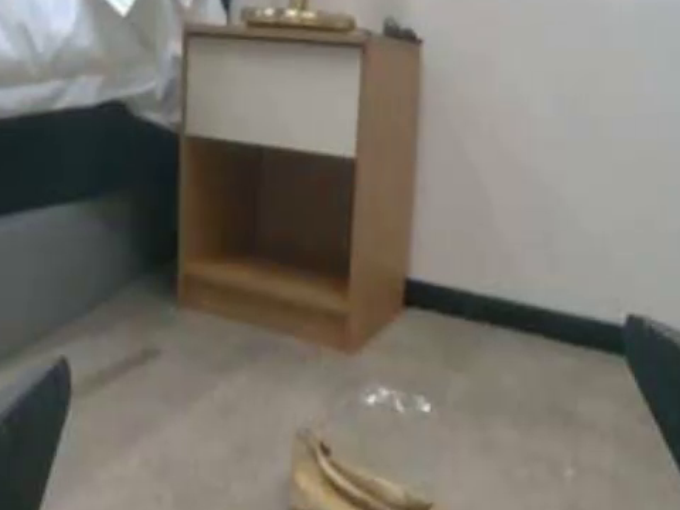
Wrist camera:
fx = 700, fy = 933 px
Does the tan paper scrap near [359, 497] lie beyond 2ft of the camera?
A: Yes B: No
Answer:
A: Yes
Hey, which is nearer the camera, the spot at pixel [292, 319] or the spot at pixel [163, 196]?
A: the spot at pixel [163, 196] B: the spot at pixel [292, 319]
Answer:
B: the spot at pixel [292, 319]
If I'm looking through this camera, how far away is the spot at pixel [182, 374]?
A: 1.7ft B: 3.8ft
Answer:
B: 3.8ft
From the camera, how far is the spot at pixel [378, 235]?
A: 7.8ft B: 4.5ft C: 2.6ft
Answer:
B: 4.5ft
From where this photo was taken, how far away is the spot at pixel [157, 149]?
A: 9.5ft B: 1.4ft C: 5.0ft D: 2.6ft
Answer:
C: 5.0ft
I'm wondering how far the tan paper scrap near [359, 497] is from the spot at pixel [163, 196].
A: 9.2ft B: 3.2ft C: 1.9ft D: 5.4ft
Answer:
B: 3.2ft
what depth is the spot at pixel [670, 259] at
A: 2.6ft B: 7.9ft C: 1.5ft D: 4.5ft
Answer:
D: 4.5ft
